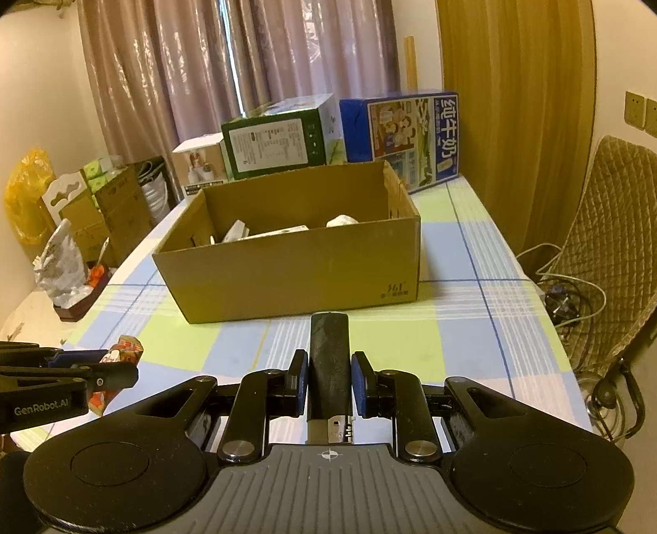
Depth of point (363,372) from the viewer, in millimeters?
approximately 107 mm
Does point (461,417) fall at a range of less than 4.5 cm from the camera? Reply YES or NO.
NO
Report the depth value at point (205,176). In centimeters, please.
approximately 65.9 cm
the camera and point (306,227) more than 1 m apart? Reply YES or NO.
NO
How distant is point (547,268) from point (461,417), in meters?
approximately 1.054 m
